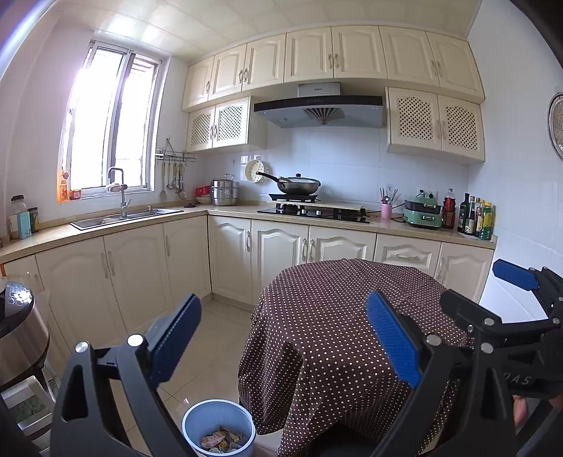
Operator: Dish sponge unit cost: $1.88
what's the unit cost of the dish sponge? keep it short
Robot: $1.88
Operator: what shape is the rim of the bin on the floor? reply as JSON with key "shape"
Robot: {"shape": "round"}
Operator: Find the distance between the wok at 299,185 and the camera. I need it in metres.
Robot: 1.52
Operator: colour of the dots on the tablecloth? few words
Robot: white
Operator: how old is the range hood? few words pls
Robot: can't tell from the photo
